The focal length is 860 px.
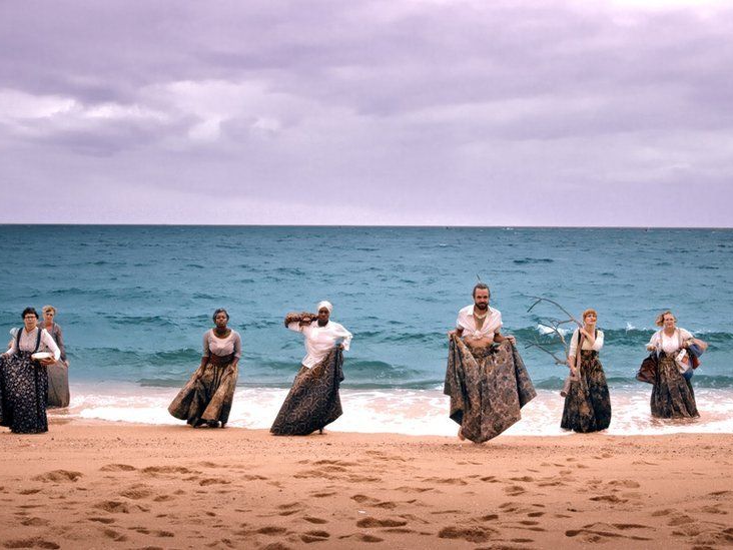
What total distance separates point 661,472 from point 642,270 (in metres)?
40.5

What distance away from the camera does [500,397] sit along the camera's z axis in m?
8.45

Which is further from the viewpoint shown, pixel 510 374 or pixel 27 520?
pixel 510 374

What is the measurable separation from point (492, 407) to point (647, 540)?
143 inches

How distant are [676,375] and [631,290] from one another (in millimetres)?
26094

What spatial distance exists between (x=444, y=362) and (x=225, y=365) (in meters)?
10.1

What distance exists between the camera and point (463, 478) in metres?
6.67

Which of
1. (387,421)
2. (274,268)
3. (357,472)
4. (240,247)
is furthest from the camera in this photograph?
(240,247)

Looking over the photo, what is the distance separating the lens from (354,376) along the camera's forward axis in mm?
17484

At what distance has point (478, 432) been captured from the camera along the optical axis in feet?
28.1

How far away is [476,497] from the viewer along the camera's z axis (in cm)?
598

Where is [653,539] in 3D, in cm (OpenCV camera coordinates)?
(163, 150, 487)

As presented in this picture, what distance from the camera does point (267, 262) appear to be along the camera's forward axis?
51500mm

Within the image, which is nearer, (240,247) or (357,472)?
(357,472)

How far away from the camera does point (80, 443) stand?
881 centimetres

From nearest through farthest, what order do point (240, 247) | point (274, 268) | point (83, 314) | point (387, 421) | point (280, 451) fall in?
point (280, 451) < point (387, 421) < point (83, 314) < point (274, 268) < point (240, 247)

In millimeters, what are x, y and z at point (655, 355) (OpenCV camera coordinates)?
(3699, 1026, 11000)

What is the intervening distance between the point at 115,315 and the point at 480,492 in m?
22.9

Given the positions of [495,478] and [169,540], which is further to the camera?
[495,478]

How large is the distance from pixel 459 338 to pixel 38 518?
4.48 meters

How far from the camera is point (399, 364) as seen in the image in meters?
19.3

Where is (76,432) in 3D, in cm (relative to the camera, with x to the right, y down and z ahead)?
(-335, 182, 993)

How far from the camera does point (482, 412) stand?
27.9ft
